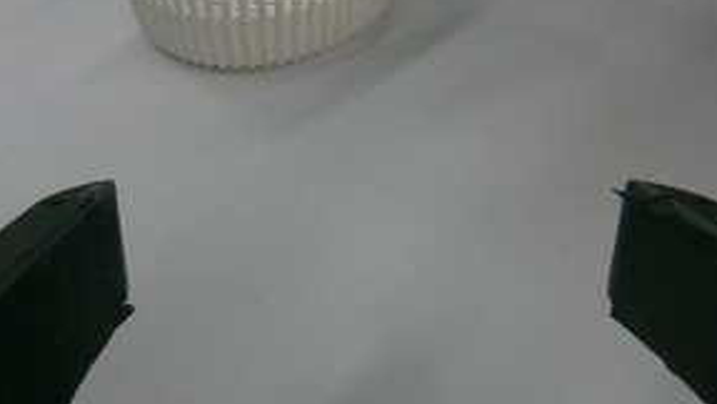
<question>In this photo, does the spot at pixel x=163, y=91 lie less than 190 millimetres from the point the shot was taken from? Reply YES or NO.</question>
<answer>NO</answer>
<question>Give the range difference of the spot at pixel x=238, y=41 relative to the spot at pixel x=288, y=235.</question>
<answer>51 millimetres</answer>
<question>Estimate how far the spot at pixel x=156, y=58 lies from the spot at pixel x=593, y=38 in the physical scene.</question>
<answer>233 millimetres</answer>
<question>Is it the spot at pixel x=525, y=235 or the spot at pixel x=593, y=38 that's farther from the camera?</question>
<answer>The spot at pixel x=593, y=38</answer>
<question>Tell me if the spot at pixel x=395, y=345 is nearer to the camera than 70 millimetres. Reply YES or NO.</question>
<answer>NO</answer>
<question>Along the viewing direction, how far away is the spot at pixel x=156, y=58?</question>
<answer>267 millimetres</answer>
<question>Checking: how far is the spot at pixel x=525, y=235 from the spot at pixel x=163, y=91?</question>
<answer>172 millimetres</answer>
<question>How far is it from the spot at pixel x=288, y=235 over to the spot at pixel x=238, y=41?</question>
<answer>105 millimetres</answer>
